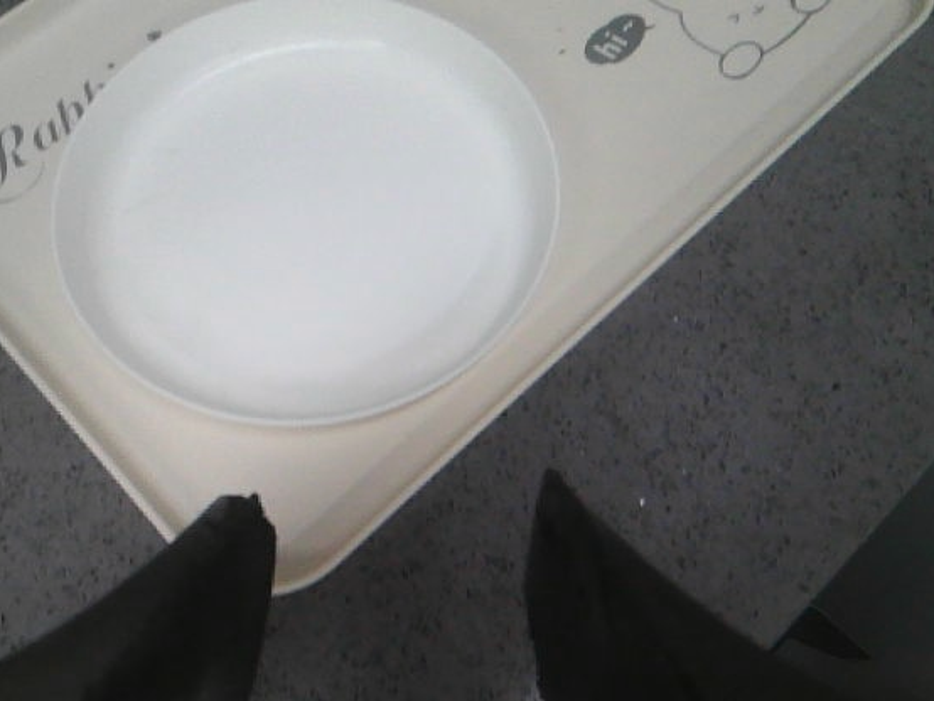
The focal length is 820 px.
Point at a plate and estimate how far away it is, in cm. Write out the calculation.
Pixel: (307, 192)
Endpoints: (54, 212), (557, 212)
Apparent size = 557 - 54 = 503 px
Actual size: about 18.2 cm
Distance = focal length * actual size / apparent size = 820 * 18.2 / 503 = 29.7 cm
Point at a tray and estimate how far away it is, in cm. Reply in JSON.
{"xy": [666, 101], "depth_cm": 33.1}
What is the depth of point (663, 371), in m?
0.293
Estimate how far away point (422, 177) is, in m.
0.321
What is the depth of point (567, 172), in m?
0.322
